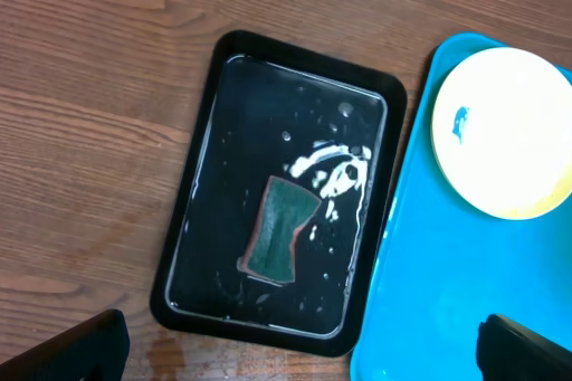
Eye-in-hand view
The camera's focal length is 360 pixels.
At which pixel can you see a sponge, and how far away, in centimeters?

(278, 228), 35.5 centimetres

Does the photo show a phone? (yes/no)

No.

